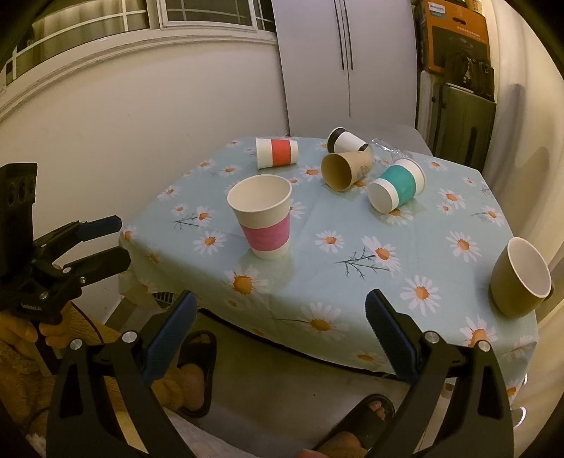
Width-wise, the red-banded cup seen at (277, 152) comes in at 64 millimeters.
From the camera's viewpoint, the closer of the black-banded cup seen at (345, 141) and the teal-banded cup seen at (397, 189) is the teal-banded cup.
The camera's distance to the pink-banded paper cup seen at (263, 217) comes out to 225 millimeters.
